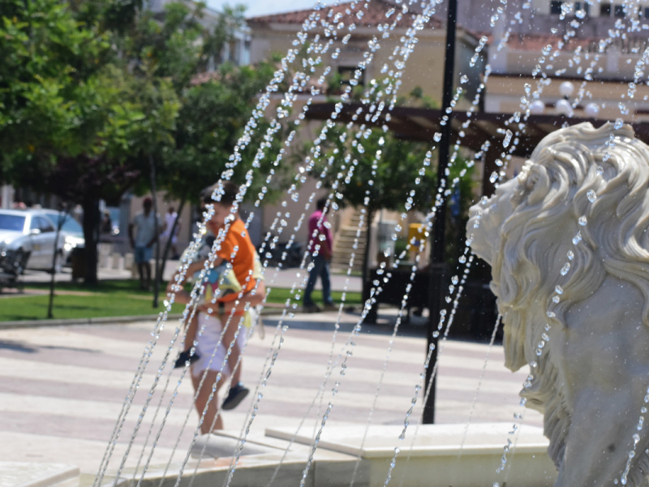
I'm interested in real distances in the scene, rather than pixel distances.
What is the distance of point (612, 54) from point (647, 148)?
758cm

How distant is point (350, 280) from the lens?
30.6 metres

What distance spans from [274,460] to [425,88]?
32243 millimetres

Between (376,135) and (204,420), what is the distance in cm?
1846

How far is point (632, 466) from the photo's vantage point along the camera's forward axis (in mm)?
2958

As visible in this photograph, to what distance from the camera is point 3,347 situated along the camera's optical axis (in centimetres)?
1104

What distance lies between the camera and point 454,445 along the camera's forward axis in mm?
4537

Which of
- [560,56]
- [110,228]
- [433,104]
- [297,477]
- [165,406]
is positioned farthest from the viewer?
[110,228]

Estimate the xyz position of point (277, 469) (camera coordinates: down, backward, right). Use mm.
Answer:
(912, -4063, -192)

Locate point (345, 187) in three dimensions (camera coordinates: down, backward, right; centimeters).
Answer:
(-122, -2211, 45)

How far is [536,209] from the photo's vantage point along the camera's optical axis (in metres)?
3.09

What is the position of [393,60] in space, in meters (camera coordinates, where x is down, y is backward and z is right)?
(-5.03, -27.68, 1.89)

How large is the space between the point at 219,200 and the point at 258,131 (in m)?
16.0

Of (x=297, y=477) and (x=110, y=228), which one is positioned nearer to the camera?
(x=297, y=477)

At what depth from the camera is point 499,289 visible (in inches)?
127

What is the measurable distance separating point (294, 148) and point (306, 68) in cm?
594

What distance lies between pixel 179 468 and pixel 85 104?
9.39 m

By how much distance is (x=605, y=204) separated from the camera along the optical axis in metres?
2.99

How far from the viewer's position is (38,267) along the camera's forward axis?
25.3 metres

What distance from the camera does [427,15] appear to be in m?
5.74

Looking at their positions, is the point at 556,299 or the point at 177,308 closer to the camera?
the point at 556,299

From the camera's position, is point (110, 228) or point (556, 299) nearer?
point (556, 299)

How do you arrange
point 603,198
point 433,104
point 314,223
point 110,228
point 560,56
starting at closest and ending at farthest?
1. point 603,198
2. point 560,56
3. point 314,223
4. point 433,104
5. point 110,228
